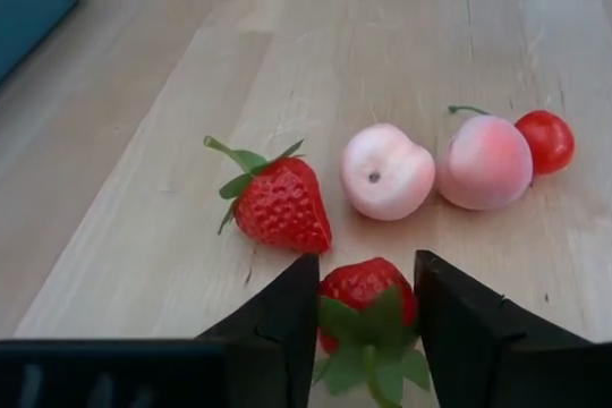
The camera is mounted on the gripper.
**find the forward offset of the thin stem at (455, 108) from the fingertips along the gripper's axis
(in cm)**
8.0 centimetres

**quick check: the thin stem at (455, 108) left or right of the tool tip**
Right

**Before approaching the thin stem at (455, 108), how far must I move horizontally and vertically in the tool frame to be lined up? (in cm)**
Right by 4.7 centimetres, up by 4.1 centimetres

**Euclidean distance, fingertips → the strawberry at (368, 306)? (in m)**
0.019 metres

